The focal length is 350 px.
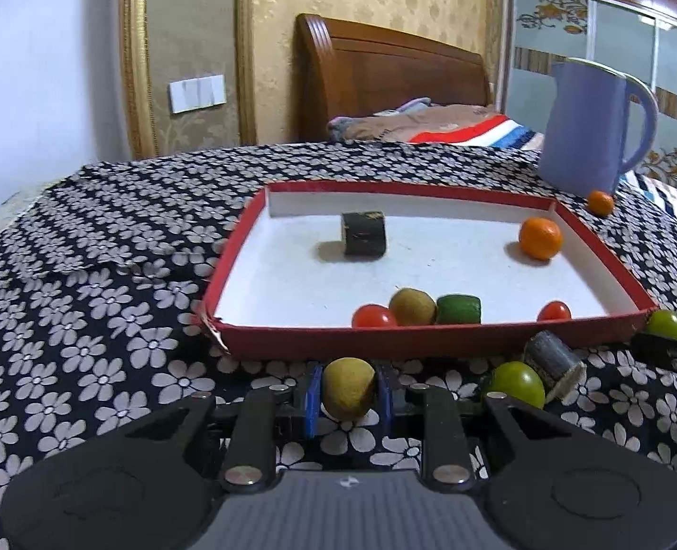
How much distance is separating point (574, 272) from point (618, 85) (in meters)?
0.382

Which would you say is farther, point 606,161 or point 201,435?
point 606,161

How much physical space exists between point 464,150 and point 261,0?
870mm

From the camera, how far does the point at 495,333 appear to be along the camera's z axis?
185 millimetres

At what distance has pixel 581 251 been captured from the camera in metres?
0.295

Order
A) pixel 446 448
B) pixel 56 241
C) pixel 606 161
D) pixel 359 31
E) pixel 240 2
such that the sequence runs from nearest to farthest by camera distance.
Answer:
pixel 446 448
pixel 56 241
pixel 606 161
pixel 240 2
pixel 359 31

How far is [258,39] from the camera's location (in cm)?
96.1

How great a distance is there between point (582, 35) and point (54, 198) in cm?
391.0

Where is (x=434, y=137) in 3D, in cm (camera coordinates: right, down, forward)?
(31.9, -46.3, 110.4)

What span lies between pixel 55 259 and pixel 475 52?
280.9 centimetres

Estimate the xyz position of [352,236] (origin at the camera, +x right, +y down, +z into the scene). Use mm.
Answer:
(11, -30, 277)

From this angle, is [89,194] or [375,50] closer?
[89,194]

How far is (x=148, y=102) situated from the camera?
0.752m

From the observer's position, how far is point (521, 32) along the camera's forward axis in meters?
2.581

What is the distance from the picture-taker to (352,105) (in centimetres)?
123.5

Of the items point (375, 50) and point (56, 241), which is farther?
point (375, 50)

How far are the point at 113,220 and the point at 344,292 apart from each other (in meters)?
0.318

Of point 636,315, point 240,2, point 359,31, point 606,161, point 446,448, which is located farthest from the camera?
point 359,31

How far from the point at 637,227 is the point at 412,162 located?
1.245 ft

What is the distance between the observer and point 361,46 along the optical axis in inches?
48.01

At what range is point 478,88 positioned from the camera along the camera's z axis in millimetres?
2099

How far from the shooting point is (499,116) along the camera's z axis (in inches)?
67.39

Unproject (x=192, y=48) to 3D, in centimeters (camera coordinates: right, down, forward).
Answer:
(-40.9, -63.3, 78.4)
